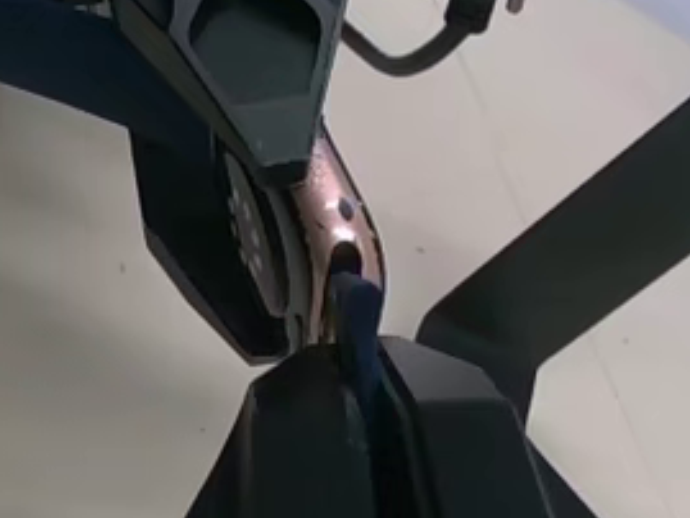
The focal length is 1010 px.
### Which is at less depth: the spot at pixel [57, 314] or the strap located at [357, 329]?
the strap located at [357, 329]

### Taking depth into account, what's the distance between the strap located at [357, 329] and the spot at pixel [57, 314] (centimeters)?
about 16.3 cm

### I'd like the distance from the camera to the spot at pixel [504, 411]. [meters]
about 0.077 m

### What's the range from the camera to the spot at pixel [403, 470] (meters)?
about 0.073 m

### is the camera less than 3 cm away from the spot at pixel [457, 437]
no

